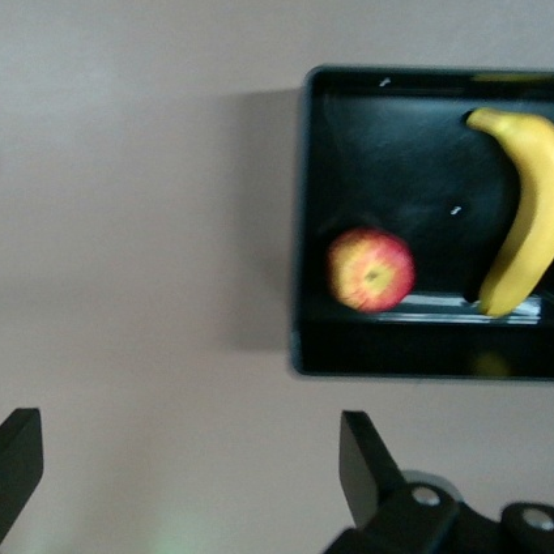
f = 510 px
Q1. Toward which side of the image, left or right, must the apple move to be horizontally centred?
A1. Left

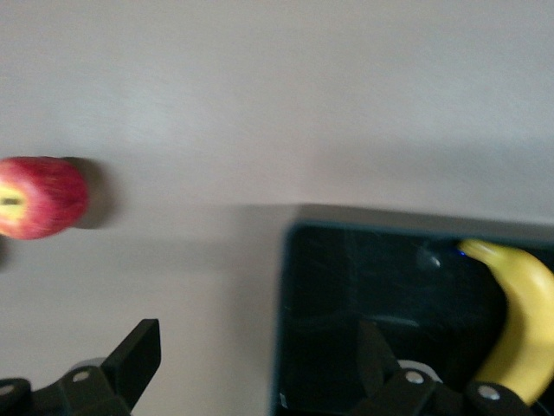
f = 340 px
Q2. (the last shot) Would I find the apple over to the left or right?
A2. Left

